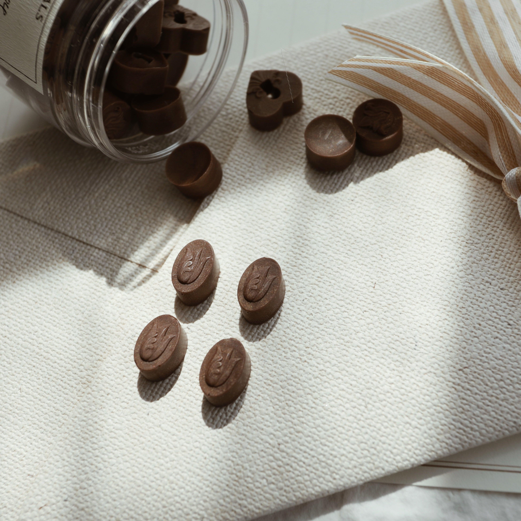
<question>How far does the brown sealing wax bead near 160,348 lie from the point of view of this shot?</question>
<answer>roughly 12.8 cm</answer>
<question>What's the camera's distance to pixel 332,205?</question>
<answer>roughly 14.1 cm</answer>
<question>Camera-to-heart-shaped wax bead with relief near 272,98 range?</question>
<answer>roughly 14.9 cm</answer>
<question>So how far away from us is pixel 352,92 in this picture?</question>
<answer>roughly 15.0 cm</answer>
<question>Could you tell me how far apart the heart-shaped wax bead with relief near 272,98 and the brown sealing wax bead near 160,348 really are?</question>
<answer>roughly 5.6 cm</answer>
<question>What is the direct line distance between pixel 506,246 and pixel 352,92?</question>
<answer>roughly 4.5 cm</answer>
